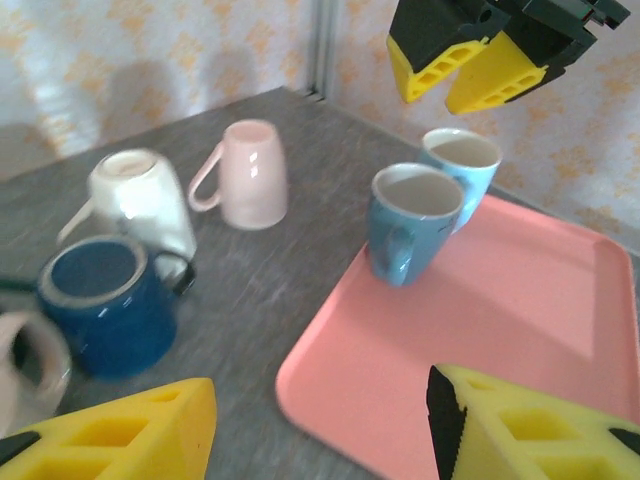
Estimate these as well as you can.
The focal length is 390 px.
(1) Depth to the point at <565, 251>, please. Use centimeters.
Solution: Approximately 46.3 cm.
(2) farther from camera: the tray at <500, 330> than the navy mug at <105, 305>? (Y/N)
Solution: Y.
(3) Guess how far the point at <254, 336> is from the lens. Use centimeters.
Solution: 35.2 cm.
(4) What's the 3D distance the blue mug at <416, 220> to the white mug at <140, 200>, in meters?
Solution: I get 0.231 m.
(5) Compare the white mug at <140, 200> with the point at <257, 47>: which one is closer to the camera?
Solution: the white mug at <140, 200>
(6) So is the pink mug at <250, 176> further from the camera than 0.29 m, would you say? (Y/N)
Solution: Y.
